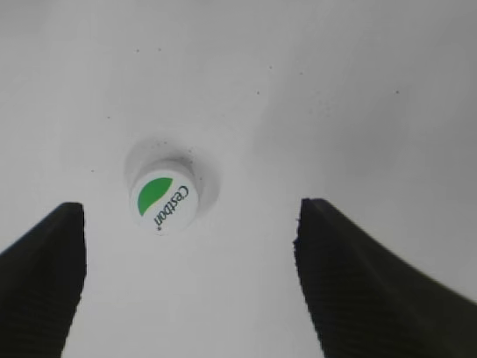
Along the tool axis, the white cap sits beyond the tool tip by 61 mm.
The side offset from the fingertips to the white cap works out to 12 mm left.
